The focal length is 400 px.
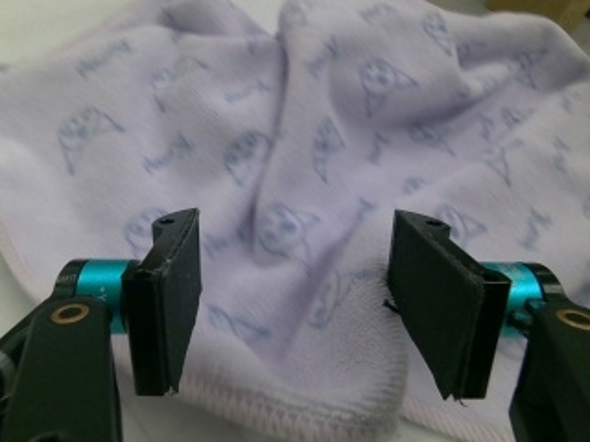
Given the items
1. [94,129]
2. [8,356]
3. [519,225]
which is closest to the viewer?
[8,356]

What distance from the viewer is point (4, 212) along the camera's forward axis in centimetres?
13.5

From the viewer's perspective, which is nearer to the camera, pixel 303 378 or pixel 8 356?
pixel 8 356

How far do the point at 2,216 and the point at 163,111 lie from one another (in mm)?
75

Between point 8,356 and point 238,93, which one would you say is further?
point 238,93

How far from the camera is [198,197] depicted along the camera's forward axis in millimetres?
156

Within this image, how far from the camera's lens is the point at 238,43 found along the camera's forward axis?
18.1 centimetres

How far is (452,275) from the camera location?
8.2cm

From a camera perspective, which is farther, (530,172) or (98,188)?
(530,172)

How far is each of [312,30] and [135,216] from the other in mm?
116

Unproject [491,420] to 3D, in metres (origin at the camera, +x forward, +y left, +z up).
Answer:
(0.113, -0.053, -0.054)

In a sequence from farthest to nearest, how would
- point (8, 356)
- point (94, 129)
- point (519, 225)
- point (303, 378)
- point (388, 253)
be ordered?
point (519, 225) → point (94, 129) → point (388, 253) → point (303, 378) → point (8, 356)

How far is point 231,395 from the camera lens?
0.090 m

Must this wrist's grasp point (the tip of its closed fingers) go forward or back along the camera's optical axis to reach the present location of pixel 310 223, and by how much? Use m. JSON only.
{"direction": "forward", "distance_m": 0.044}

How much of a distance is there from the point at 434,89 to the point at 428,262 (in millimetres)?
148

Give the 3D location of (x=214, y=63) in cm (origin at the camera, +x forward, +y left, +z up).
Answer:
(17.4, 3.6, 7.0)

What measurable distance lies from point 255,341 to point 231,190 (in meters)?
0.065

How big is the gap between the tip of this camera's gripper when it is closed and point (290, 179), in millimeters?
56

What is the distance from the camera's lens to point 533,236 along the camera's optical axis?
0.589ft

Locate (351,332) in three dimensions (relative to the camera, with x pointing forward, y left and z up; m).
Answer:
(0.108, -0.015, -0.030)

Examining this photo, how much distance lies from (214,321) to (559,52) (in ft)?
0.819

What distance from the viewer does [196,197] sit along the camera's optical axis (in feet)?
0.513

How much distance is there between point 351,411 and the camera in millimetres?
92

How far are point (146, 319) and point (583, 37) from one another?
3.017 metres

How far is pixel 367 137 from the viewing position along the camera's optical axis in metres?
0.194

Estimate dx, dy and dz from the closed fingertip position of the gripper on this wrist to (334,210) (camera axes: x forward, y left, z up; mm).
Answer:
(56, -17, 10)

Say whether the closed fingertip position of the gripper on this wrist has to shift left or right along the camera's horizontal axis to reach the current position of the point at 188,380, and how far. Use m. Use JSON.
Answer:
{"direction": "left", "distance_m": 0.024}
